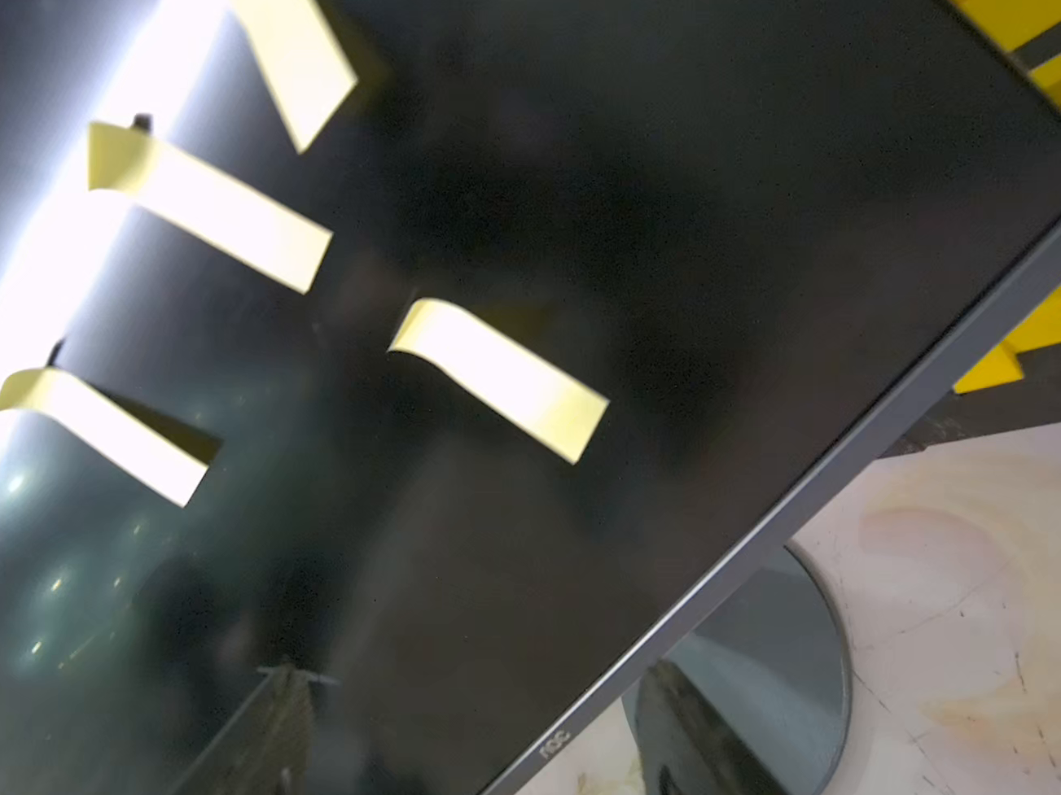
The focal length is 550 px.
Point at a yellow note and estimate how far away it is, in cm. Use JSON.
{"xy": [537, 396], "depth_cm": 16.5}
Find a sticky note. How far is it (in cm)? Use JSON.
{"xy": [43, 389], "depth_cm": 19.0}
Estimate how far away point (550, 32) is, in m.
0.145
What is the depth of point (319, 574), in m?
0.235
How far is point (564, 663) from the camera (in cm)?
26.3
